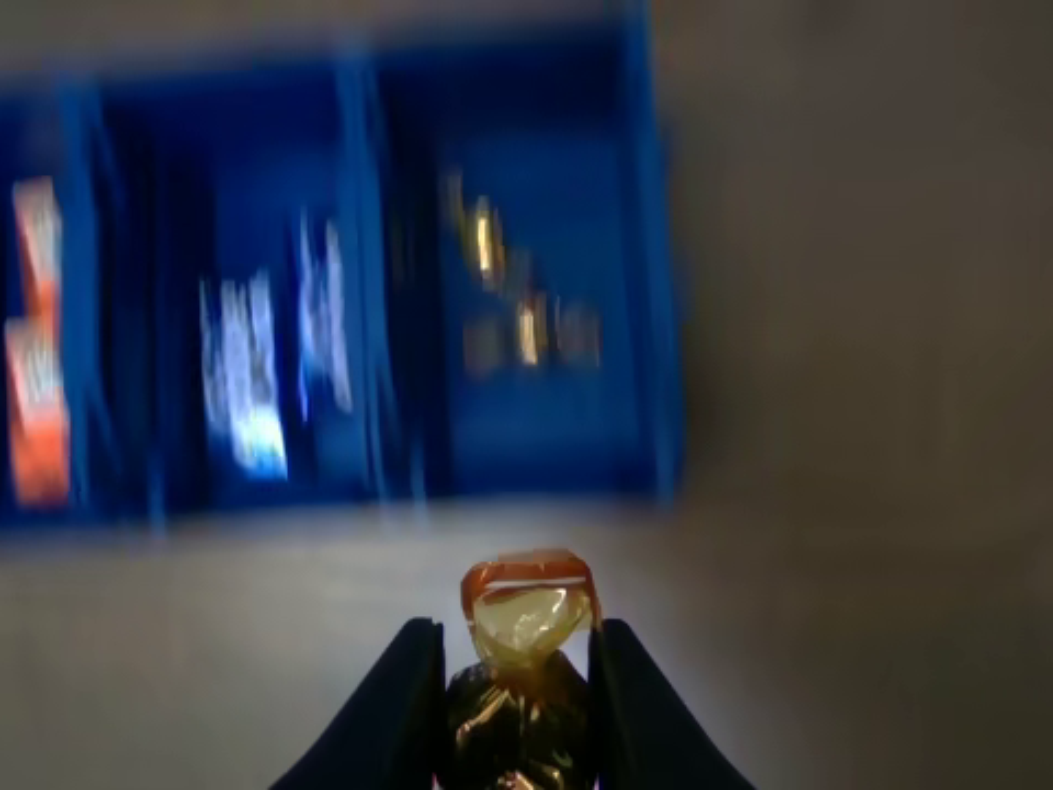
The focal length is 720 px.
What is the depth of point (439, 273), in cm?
30.4
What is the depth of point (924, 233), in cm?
29.1
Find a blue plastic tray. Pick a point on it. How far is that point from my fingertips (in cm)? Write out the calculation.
Where the fingertips would meet: pixel (531, 623), depth ≈ 9.9 cm
Blue plastic tray: pixel (189, 156), depth ≈ 29.4 cm
Forward = object depth − fingertip depth = 29.4 − 9.9 = 19.5 cm
Right of the fingertips ≈ -14.0 cm
Down from the fingertips ≈ -13.1 cm
Distance = √(forward² + right² + down²) = √(19.5² + (-14.0)² + (-13.1)²) = 27.3 cm
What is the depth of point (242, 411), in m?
0.28
